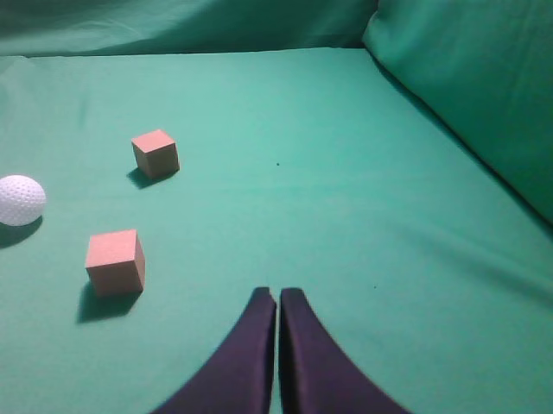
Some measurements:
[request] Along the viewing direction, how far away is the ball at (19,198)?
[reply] 31.9 cm
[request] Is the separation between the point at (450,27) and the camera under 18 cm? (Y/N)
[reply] N
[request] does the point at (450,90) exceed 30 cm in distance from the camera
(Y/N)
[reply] Y
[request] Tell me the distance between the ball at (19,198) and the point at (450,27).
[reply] 42.2 cm
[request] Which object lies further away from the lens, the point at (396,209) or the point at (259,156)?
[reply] the point at (259,156)
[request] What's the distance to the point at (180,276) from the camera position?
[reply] 29.3 cm
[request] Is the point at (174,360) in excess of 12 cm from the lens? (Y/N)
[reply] Y
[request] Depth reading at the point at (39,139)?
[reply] 44.9 cm
